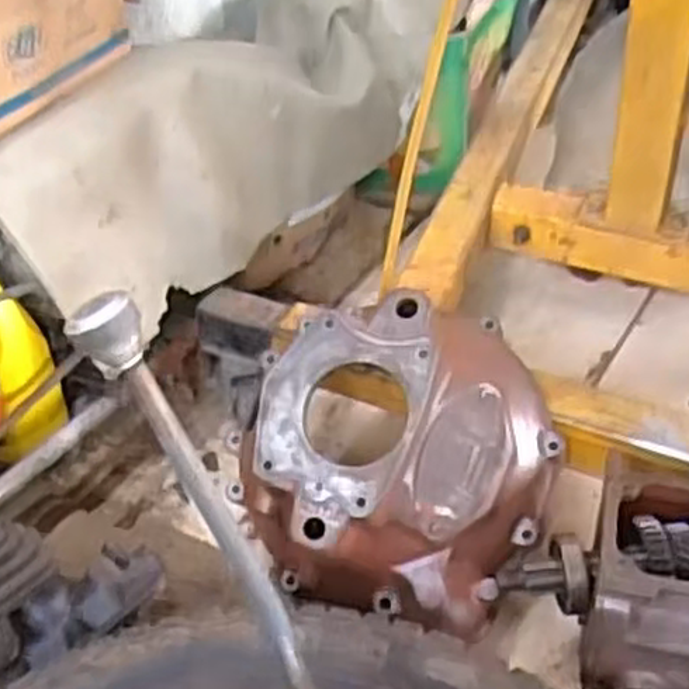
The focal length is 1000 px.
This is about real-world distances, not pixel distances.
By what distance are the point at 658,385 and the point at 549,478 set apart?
15.98 inches

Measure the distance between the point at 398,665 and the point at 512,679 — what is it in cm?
9.3

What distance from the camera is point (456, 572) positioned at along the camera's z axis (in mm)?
1019

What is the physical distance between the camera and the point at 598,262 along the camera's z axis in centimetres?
145.7

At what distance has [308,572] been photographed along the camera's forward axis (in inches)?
41.57

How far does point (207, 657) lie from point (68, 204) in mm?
575

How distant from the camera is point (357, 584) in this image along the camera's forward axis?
40.15 inches

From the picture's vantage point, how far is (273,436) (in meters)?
0.995

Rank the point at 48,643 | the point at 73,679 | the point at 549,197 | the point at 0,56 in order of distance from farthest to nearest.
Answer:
the point at 549,197 → the point at 0,56 → the point at 48,643 → the point at 73,679

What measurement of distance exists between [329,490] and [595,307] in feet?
2.349

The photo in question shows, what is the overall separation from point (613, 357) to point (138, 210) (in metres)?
0.706

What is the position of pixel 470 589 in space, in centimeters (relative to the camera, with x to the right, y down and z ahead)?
(12.9, 25.2, 102.2)

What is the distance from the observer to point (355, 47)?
1.546 meters

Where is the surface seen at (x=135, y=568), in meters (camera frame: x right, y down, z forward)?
(-0.204, 0.219, 0.955)

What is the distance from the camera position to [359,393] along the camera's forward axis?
3.943 feet

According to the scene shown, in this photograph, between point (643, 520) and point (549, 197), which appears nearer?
point (643, 520)

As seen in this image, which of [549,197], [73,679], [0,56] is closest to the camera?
[73,679]

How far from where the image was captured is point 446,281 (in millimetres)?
1299

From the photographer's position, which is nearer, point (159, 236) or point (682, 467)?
point (682, 467)

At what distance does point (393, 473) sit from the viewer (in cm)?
95.7

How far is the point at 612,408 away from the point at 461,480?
0.242 m

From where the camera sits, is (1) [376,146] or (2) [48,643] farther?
(1) [376,146]

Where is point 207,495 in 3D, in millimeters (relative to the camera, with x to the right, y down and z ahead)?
(-81, 90, 584)
